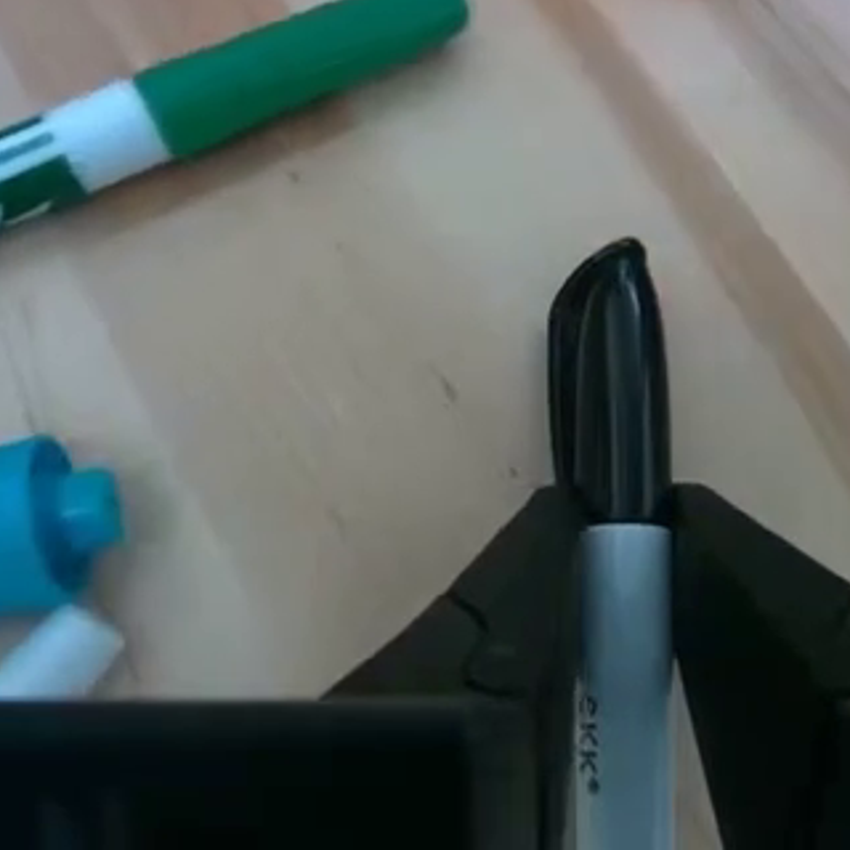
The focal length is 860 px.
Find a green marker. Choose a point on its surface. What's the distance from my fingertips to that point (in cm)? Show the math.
Where the fingertips would meet: at (630, 530), depth ≈ 11.0 cm
Green marker: at (168, 115), depth ≈ 11.0 cm
Forward = object depth - fingertip depth = 11.0 - 11.0 = 0.0 cm
Right of the fingertips ≈ -5.9 cm
Down from the fingertips ≈ -5.3 cm
Distance = √(forward² + right² + down²) = √(0.0² + (-5.9)² + (-5.3)²) = 7.9 cm
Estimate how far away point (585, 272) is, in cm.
11.3
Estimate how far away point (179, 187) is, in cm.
11.7
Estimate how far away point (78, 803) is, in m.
0.036
